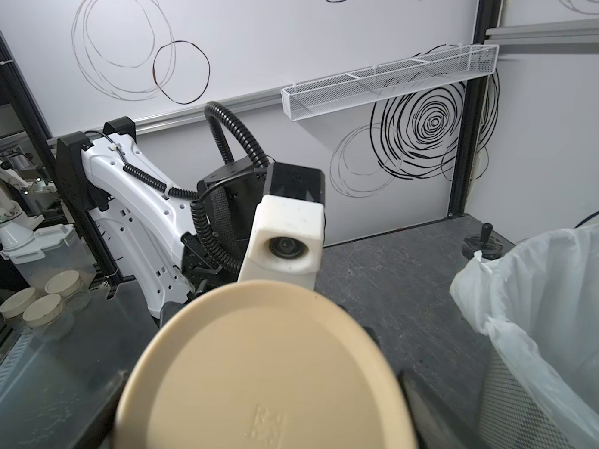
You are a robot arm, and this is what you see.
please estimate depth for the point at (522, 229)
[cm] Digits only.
76.7
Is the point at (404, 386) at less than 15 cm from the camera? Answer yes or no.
Yes
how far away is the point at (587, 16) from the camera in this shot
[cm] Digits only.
55.8
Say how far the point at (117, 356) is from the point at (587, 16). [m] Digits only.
1.060
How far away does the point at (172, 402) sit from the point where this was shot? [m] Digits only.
0.075
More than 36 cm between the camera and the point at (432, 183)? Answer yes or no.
Yes
